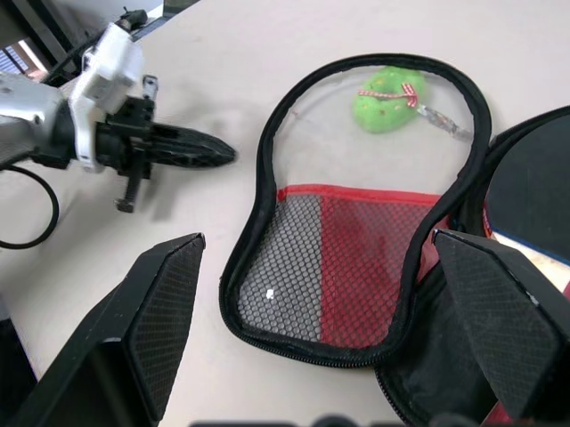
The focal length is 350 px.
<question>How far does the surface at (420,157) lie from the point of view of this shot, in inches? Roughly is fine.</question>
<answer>10in.</answer>
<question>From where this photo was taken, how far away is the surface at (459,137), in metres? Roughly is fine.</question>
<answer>0.26m.</answer>
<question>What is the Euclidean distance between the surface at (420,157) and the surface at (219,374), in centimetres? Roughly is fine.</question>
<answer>21cm.</answer>
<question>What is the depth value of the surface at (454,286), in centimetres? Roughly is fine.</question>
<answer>9cm.</answer>
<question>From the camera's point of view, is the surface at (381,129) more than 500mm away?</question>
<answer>No.</answer>
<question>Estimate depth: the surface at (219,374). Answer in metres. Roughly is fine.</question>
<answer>0.20m.</answer>
